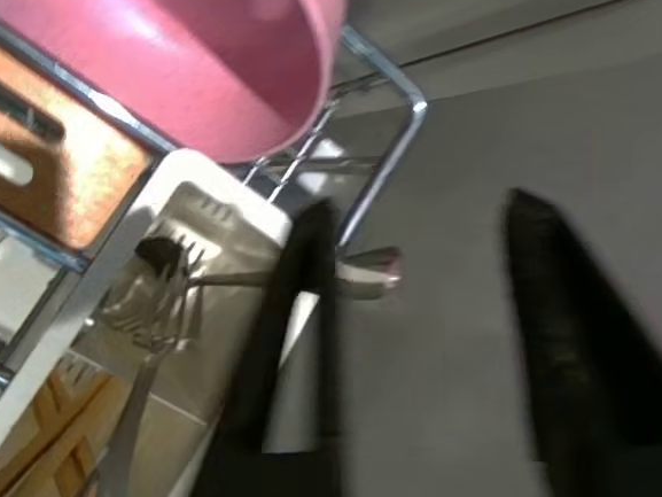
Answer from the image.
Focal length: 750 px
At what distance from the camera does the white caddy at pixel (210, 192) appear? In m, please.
Approximately 0.339 metres.
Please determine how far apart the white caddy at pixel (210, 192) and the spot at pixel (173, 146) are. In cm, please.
Best guess: 2.5 centimetres.
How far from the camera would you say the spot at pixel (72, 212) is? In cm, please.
I'd say 31.7 centimetres.
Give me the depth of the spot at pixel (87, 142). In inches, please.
It's about 12.5 inches away.
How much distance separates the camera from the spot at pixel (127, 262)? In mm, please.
Maybe 329 millimetres.
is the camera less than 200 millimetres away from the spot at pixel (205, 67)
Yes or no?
no
